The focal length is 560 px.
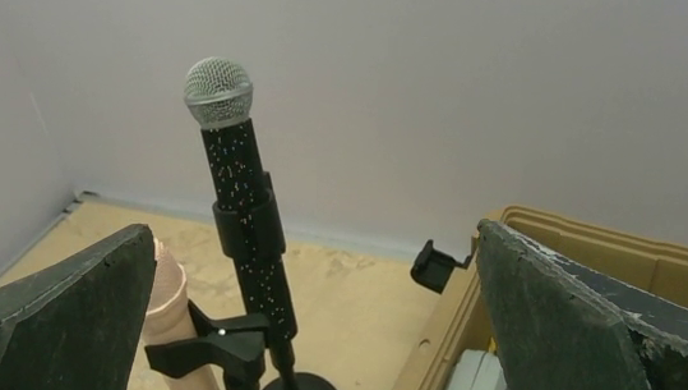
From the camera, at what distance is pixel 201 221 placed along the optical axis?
942 millimetres

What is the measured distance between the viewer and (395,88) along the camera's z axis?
0.691m

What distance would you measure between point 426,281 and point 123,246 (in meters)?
0.515

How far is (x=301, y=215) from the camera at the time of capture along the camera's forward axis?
0.891 m

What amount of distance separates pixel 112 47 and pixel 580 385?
851mm

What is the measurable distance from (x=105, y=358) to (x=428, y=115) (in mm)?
623

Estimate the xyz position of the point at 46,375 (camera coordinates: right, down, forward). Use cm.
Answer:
(-4.8, 2.9, 8.8)

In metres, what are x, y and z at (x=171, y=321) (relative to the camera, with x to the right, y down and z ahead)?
(-0.109, 0.080, 0.349)

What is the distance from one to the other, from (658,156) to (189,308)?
539mm

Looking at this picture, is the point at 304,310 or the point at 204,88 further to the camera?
the point at 304,310

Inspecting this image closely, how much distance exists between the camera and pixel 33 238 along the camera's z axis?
0.988 metres

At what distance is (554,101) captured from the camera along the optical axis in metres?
0.633

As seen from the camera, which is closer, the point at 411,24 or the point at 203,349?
the point at 203,349

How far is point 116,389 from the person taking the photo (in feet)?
0.377

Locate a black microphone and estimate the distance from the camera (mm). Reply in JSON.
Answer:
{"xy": [235, 184], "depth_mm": 408}

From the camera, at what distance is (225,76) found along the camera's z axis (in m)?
0.387

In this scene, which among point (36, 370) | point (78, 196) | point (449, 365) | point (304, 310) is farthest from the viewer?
point (78, 196)

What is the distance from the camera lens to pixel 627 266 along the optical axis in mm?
596
